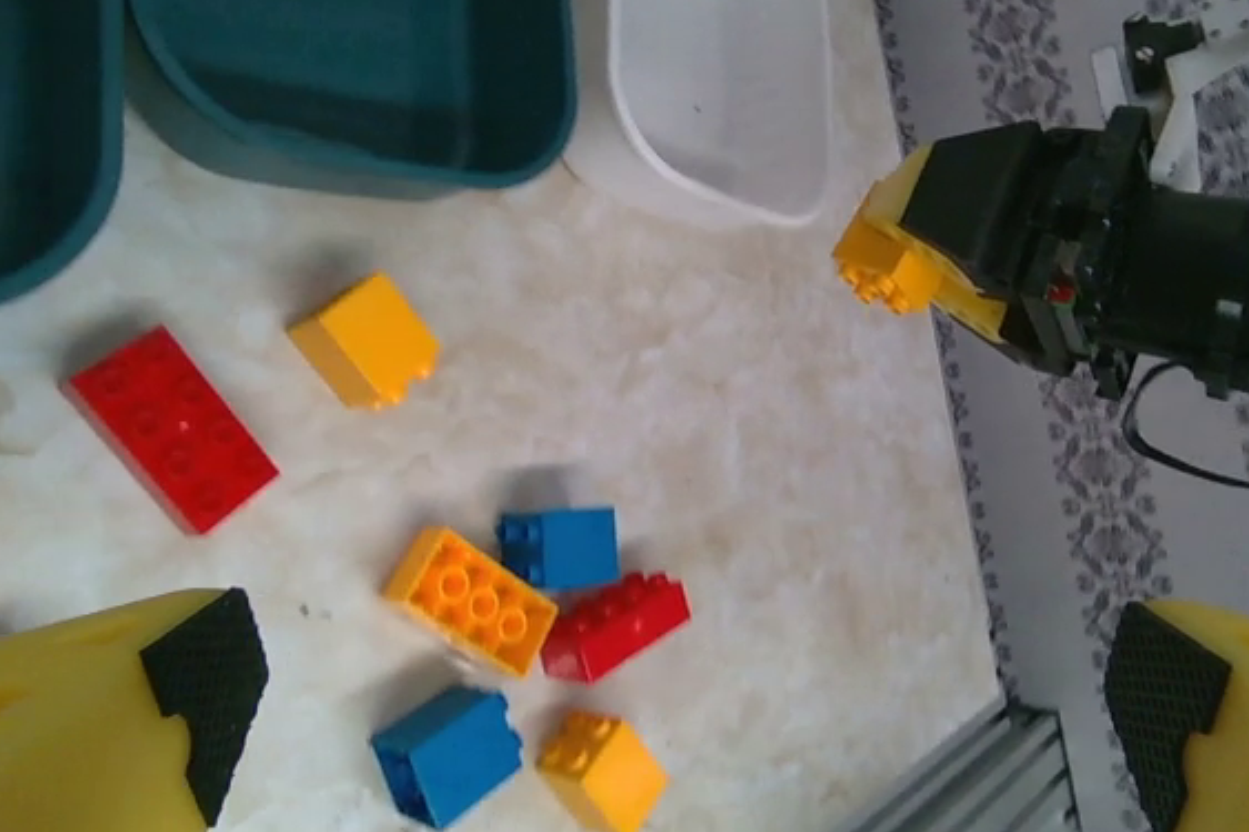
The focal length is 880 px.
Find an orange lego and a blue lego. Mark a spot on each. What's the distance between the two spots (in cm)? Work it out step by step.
Orange lego: at (449, 584), depth ≈ 34.0 cm
Blue lego: at (449, 751), depth ≈ 31.0 cm
Gap in the image plane ≈ 5.2 cm
Depth gap = 34.0 − 31.0 = 3.0 cm
Straight-line distance = √(gap in the image plane² + depth gap²) = √(5.2² + 3.0²) = 6.0 cm
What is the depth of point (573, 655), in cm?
36.0
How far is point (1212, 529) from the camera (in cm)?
61.2
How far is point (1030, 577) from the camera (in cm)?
70.6
